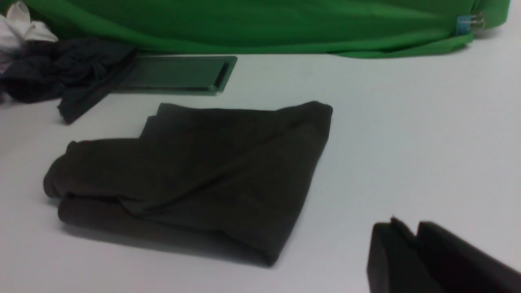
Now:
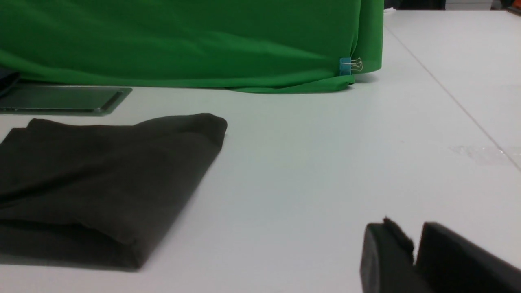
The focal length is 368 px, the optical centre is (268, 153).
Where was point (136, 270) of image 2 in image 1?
[269, 267]
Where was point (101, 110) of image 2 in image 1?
[215, 88]
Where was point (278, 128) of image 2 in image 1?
[385, 109]
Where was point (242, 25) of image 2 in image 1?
out of view
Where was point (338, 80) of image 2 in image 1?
[454, 42]
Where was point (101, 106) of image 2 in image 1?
[213, 83]
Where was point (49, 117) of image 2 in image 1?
[172, 97]
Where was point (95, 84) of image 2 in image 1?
[204, 53]
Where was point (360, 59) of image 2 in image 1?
[481, 15]
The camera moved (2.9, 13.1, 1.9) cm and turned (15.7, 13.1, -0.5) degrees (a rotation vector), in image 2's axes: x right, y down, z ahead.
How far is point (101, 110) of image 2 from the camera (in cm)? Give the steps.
Same point in image 1: (215, 88)
Lens distortion: small
With the camera's turn undone = (215, 88) rotated by (-15.7, -13.1, 0.5) degrees = (125, 188)
Disparity in y = 188 - 110 = 78 px
Pixels from centre = 188 - 153 = 35 px
Depth = (focal length * move down - pixels from centre * move ahead) / disparity = (368 * 13.1 - 35 * 1.9) / 78 = (4820.8 - 66.5) / 78 = 4754.3 / 78 = 61.0 cm
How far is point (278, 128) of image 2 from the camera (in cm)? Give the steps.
Same point in image 1: (385, 109)
Lens distortion: small
With the camera's turn undone = (385, 109) rotated by (-15.7, -13.1, 0.5) degrees = (297, 211)
Disparity in y = 211 - 128 = 83 px
Pixels from centre = 211 - 153 = 58 px
Depth = (focal length * move down - pixels from centre * move ahead) / disparity = (368 * 13.1 - 58 * 1.9) / 83 = (4820.8 - 110.2) / 83 = 4710.6 / 83 = 56.8 cm
